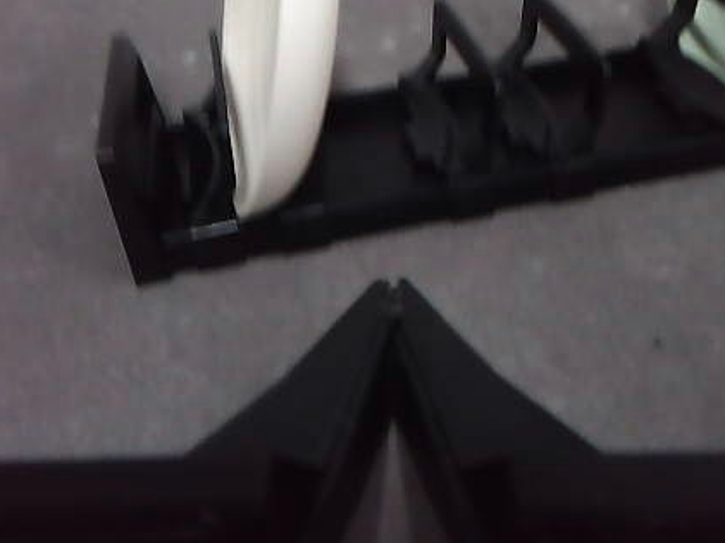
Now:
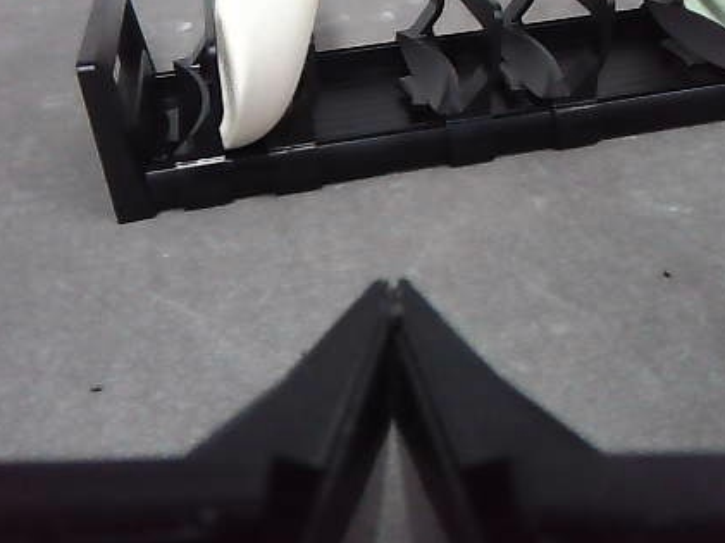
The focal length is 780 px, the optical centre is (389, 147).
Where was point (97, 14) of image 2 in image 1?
[111, 83]
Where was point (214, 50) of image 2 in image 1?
[223, 106]
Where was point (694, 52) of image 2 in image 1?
[688, 101]
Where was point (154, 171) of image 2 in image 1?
[168, 234]
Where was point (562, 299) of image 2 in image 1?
[559, 370]
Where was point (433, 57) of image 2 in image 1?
[435, 109]
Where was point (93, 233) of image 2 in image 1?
[114, 298]
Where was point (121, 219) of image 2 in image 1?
[139, 283]
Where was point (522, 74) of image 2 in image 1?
[522, 128]
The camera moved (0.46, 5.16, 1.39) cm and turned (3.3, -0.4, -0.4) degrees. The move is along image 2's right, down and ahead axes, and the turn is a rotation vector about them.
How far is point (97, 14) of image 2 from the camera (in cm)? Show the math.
Same point in image 1: (111, 83)
Lens distortion: small
Corrected for the turn = (111, 83) rotated by (-3.3, 0.4, 0.4) degrees = (118, 126)
Parallax in y = 126 - 14 = 112 px
Pixels from centre = 126 - 147 = -21 px
Depth = (focal length × move down - pixels from centre × move ahead) / parallax = (780 × 5.16 - (-21) × 1.39) / 112 = (4024.8 - (-29.19)) / 112 = 4053.99 / 112 = 36.2 cm
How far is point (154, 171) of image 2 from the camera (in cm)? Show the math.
Same point in image 1: (168, 234)
Lens distortion: small
Corrected for the turn = (168, 234) rotated by (-3.3, 0.4, 0.4) degrees = (171, 278)
Parallax in y = 278 - 171 = 107 px
Pixels from centre = 278 - 147 = 131 px
Depth = (focal length × move down - pixels from centre × move ahead) / parallax = (780 × 5.16 - 131 × 1.39) / 107 = (4024.8 - 182.09) / 107 = 3842.71 / 107 = 35.9 cm
